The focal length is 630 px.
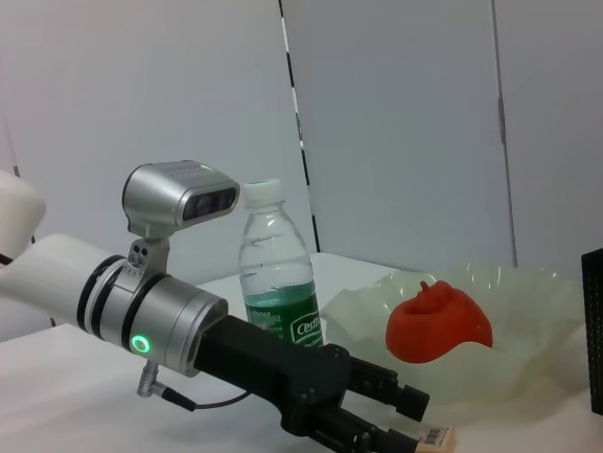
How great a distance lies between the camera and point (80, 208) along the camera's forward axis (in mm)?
869

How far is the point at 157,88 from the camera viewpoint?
34.99 inches

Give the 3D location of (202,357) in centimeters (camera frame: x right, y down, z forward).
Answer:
(-6.2, 8.1, 39.5)

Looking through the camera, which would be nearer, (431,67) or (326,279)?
(431,67)

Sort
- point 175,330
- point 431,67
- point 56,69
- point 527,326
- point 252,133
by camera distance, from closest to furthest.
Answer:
point 175,330, point 527,326, point 431,67, point 56,69, point 252,133

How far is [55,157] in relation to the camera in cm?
84.7

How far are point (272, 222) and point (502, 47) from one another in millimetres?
299

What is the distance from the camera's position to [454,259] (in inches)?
29.64

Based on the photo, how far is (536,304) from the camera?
0.538 meters

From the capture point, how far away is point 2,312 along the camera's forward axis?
0.838 metres

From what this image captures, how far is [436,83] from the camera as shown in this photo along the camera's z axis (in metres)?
0.705

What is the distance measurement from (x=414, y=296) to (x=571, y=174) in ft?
0.600

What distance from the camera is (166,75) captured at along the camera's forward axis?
89.2 centimetres

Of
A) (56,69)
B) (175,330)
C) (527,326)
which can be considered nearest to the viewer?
(175,330)

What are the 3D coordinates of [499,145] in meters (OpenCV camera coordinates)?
(0.203, -0.083, 0.649)

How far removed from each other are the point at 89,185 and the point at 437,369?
59.4 centimetres

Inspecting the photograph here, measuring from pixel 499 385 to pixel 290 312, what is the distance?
0.164 m

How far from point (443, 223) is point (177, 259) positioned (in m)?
0.400

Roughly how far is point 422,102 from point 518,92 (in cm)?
14.1

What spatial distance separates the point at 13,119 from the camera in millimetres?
819

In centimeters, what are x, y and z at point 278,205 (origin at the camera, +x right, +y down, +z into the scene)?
(-1.8, -1.7, 50.3)

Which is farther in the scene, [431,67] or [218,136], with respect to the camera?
[218,136]

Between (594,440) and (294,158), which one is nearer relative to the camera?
(594,440)
